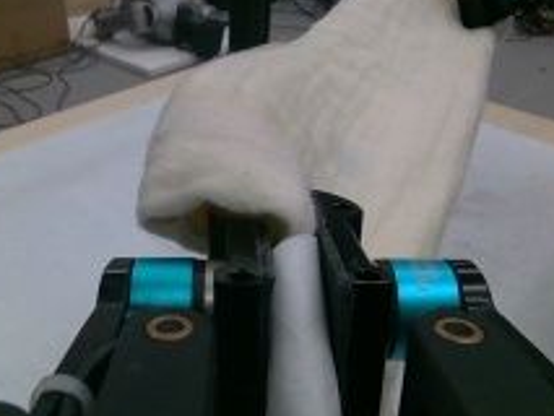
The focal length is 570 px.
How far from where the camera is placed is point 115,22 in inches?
100.16

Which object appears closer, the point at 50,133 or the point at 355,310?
the point at 355,310

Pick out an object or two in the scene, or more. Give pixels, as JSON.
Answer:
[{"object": "cloth", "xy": [347, 123]}]

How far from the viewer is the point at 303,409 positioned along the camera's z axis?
0.079 metres

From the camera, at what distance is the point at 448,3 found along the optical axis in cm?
29.9

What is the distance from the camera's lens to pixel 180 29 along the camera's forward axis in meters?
2.509

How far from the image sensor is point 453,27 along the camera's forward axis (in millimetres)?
295

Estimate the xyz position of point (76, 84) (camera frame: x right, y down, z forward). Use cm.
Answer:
(-81.3, -50.2, 222.6)

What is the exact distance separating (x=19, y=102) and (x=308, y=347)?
2239 mm

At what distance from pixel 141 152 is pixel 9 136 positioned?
141 mm

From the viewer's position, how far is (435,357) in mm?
69

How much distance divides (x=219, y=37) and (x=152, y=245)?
7.469 ft

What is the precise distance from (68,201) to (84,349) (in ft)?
1.057

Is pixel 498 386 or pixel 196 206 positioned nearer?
pixel 498 386

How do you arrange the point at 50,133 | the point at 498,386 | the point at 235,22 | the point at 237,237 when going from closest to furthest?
the point at 498,386 → the point at 237,237 → the point at 50,133 → the point at 235,22

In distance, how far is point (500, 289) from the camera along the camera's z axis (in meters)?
0.334

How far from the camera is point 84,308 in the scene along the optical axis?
0.955 ft

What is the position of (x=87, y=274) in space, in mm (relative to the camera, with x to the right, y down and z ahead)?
(-108, 38, 313)
